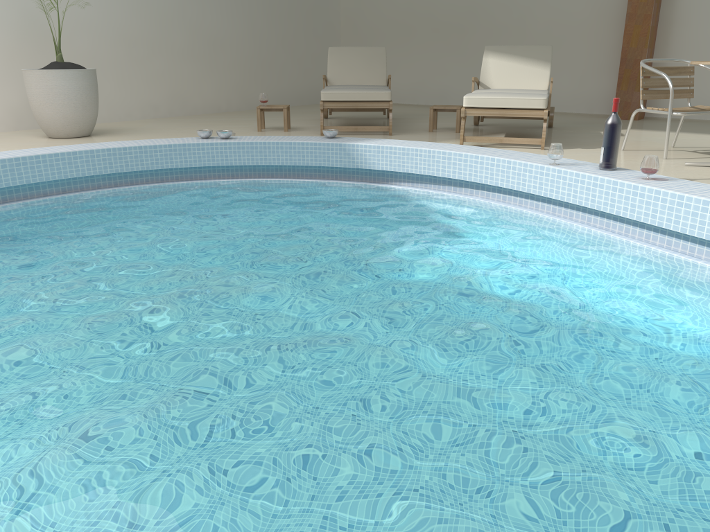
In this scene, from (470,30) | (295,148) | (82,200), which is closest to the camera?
(82,200)

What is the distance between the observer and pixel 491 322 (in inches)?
97.7

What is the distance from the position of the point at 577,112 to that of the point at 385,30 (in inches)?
133

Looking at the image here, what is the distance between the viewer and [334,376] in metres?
2.07

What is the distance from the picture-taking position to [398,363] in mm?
2156

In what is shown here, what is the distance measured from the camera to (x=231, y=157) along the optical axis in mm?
5234

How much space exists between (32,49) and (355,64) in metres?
3.55

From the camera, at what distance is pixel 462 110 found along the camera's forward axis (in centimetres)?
532

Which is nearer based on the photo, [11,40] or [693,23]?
[11,40]

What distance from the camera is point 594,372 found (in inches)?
82.3

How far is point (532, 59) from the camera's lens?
6434 mm

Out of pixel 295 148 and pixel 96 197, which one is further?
pixel 295 148

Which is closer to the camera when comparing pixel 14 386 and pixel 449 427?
pixel 449 427

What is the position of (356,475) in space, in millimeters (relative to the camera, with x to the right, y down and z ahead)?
(4, 539, 1580)

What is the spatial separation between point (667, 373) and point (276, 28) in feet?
27.7

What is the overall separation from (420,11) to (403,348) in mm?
8243

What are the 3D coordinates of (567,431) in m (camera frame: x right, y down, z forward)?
(0.61, 0.48, 1.76)

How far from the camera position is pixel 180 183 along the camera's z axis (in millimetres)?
5181

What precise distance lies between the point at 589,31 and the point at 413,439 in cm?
767

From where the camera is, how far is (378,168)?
5039 millimetres

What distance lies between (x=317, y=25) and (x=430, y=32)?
185 centimetres

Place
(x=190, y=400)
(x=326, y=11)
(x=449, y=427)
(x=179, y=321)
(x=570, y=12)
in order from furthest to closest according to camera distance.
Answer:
(x=326, y=11) → (x=570, y=12) → (x=179, y=321) → (x=190, y=400) → (x=449, y=427)

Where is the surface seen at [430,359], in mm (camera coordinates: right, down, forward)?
(270, 331, 2184)
